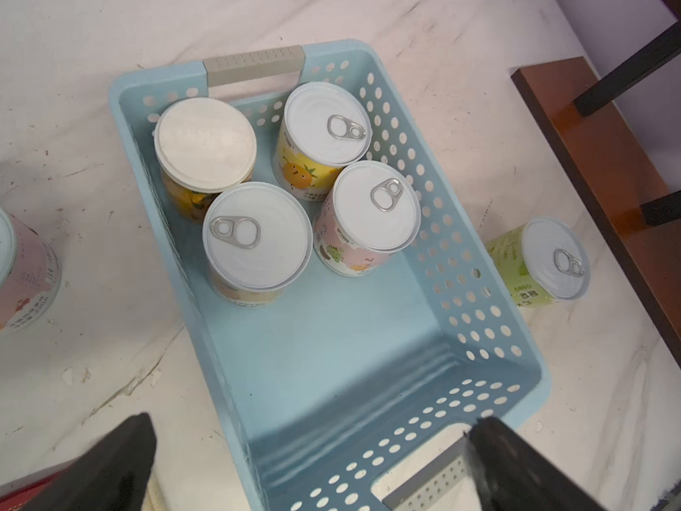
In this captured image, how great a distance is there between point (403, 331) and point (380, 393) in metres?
0.055

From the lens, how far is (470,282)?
0.274 m

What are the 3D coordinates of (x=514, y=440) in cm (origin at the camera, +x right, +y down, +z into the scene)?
(4.4, 4.5, 9.0)

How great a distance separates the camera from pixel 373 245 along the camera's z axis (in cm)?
25.2

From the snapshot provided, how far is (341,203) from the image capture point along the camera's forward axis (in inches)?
9.98

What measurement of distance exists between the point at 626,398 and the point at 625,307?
0.101m

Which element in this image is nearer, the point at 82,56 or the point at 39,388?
the point at 39,388

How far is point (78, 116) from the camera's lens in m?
0.262

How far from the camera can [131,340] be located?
23.3 cm

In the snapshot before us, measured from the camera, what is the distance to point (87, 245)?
240mm

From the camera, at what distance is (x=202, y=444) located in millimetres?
232

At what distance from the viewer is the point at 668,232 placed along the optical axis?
467 millimetres

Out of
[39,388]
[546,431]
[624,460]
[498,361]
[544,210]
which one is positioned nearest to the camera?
[39,388]

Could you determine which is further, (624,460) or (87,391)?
(624,460)

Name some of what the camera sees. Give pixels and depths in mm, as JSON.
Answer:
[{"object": "green tin", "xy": [541, 258], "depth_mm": 312}]

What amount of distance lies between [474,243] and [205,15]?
1.120 ft

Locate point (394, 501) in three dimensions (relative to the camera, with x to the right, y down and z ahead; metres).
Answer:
(0.030, 0.129, 0.192)

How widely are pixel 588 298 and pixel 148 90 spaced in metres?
0.478
